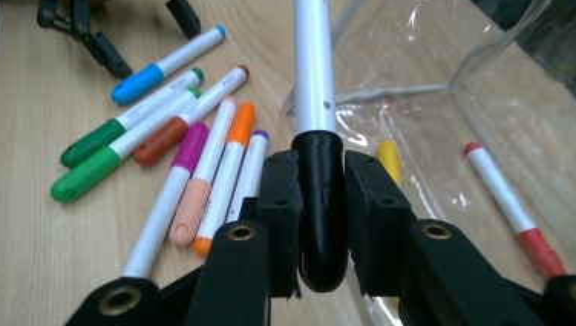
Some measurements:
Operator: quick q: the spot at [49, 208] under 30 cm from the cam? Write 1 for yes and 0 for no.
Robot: 1
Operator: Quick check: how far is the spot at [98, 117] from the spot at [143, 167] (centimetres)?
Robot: The distance of the spot at [98, 117] from the spot at [143, 167] is about 6.3 cm.
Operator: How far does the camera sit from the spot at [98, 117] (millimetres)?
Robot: The spot at [98, 117] is at a depth of 272 mm.
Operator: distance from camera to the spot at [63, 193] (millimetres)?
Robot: Along the camera's viewing axis, the spot at [63, 193] is 220 mm out.
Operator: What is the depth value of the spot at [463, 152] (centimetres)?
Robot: The range from the camera to the spot at [463, 152] is 31.9 cm.
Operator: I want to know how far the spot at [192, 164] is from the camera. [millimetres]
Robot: Looking through the camera, the spot at [192, 164] is about 246 mm away.
